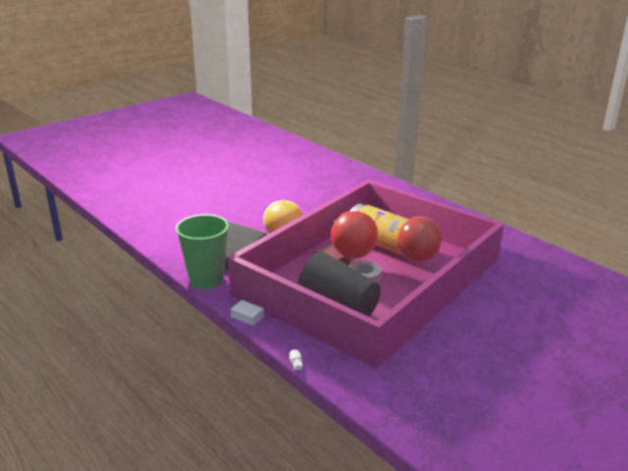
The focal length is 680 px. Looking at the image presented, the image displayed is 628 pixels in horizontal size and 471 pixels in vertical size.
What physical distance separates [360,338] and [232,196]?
1.986 feet

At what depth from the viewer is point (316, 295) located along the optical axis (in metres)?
1.02

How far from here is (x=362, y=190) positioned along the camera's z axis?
4.499 ft

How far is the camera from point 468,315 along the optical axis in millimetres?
1111

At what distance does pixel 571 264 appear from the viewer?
1.25 meters

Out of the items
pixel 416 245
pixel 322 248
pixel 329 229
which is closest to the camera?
pixel 416 245

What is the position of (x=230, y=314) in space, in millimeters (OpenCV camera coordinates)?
(-136, 128, 1109)

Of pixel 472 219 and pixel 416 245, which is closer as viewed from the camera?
pixel 416 245

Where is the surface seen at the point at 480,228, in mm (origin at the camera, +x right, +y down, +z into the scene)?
(305, -14, 1253)

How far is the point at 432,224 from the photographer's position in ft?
3.80

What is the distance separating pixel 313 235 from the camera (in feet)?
4.21

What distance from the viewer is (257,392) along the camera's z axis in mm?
1877

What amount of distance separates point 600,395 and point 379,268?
410mm

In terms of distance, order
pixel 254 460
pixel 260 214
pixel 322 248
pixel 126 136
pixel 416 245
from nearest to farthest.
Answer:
pixel 416 245, pixel 322 248, pixel 260 214, pixel 254 460, pixel 126 136

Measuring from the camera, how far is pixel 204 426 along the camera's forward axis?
69.53 inches

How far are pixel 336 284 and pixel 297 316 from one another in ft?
0.26

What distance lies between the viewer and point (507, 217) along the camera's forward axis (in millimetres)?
2799

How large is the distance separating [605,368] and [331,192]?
706 mm

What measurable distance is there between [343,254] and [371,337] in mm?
236

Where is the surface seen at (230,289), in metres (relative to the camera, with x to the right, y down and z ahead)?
(-0.141, 0.092, 1.152)

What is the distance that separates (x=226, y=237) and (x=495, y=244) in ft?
1.57

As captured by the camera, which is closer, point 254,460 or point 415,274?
point 415,274
